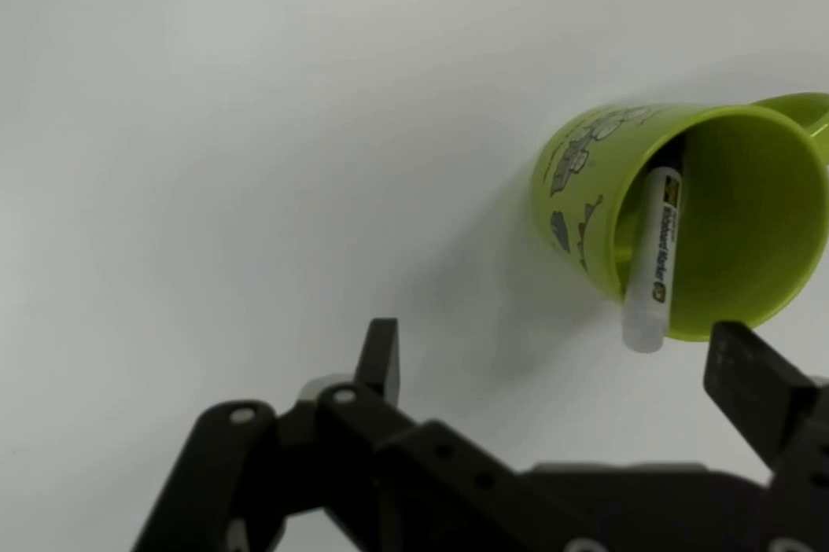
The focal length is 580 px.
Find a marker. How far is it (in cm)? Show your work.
Pixel: (657, 248)
Endpoints: (637, 241), (676, 246)
Size in pixels = sqrt((676 - 637)^2 + (246 - 241)^2) = 39 px
Physical size: about 1.4 cm
Depth = focal length * physical size / size in pixels = 580 * 1.4 / 39 = 20.8 cm
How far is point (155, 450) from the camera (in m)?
0.305
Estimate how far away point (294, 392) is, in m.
0.308
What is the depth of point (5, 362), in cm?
28.0
